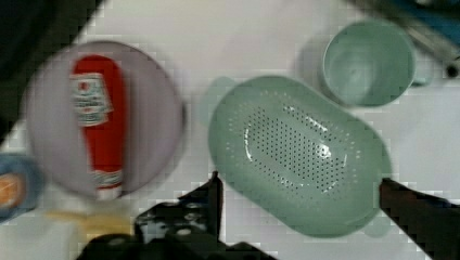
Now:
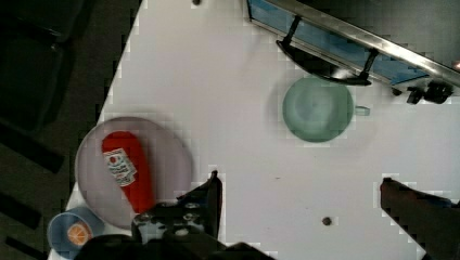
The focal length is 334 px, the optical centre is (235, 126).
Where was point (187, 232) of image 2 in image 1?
on the gripper
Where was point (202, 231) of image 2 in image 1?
on the gripper
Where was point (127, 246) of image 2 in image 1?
on the gripper
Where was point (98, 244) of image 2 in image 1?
on the gripper
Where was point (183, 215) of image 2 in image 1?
on the gripper
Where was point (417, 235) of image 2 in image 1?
on the gripper
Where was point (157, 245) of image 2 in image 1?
on the gripper
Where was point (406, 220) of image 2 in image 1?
on the gripper
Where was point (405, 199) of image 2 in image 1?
on the gripper
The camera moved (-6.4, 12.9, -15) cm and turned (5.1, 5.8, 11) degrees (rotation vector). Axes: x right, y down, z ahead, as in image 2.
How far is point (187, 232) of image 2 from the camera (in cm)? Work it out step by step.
Match in image 1: it moves with the camera, so can't triangulate
Depth by eye ~ 10.1 cm
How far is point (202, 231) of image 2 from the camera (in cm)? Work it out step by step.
Match in image 1: it moves with the camera, so can't triangulate
Depth by eye ~ 10.3 cm
